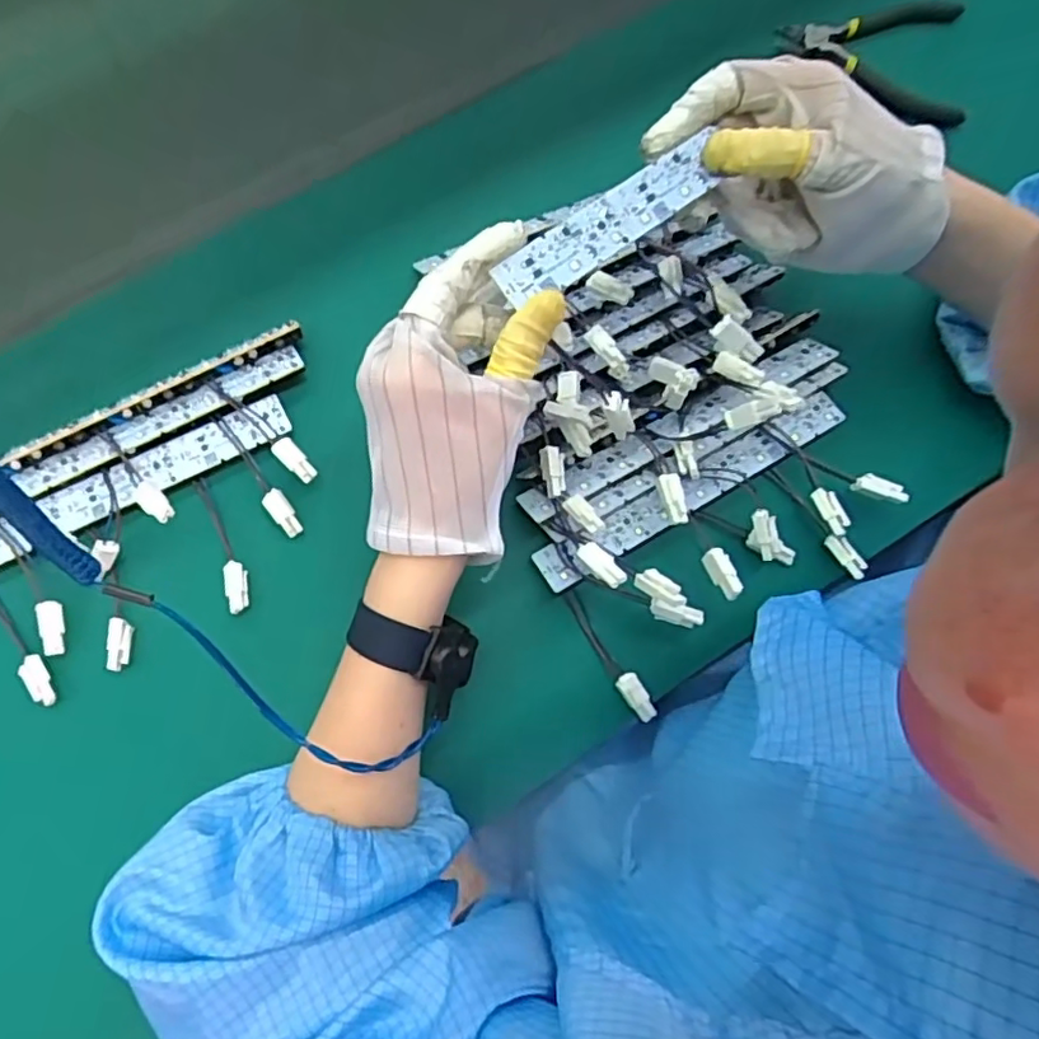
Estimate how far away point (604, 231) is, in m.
0.304
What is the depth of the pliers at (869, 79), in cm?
46.5
